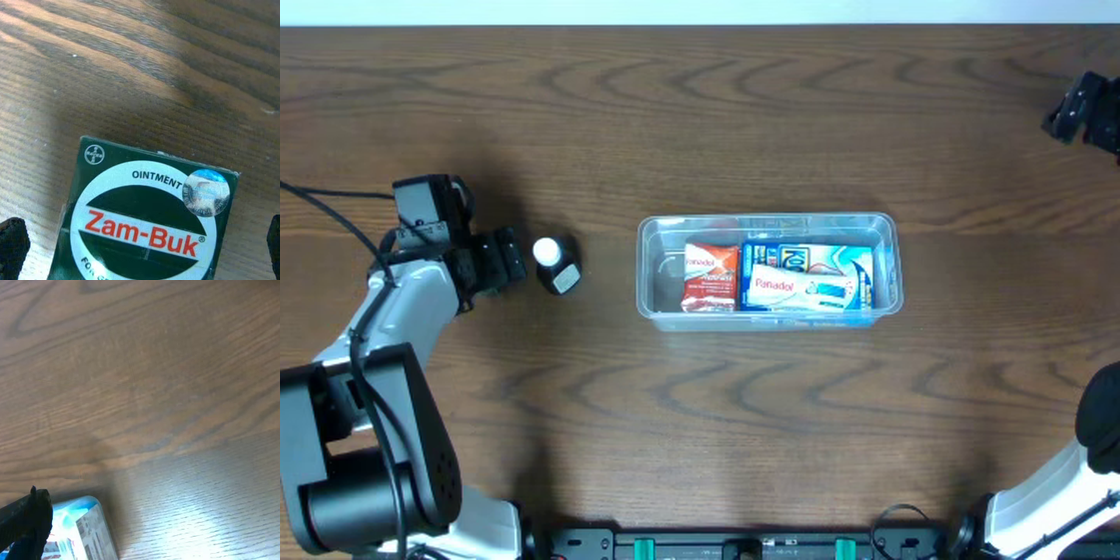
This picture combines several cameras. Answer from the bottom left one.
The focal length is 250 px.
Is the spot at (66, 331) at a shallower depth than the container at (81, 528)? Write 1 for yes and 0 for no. 0
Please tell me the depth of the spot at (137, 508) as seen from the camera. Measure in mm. 352 mm from the camera.
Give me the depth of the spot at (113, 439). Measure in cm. Somewhere near 36.1 cm.
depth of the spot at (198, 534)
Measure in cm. It's about 32.1 cm away.
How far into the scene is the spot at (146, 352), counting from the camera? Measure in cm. 33.4 cm or so.
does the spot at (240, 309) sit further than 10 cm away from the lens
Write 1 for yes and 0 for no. 1
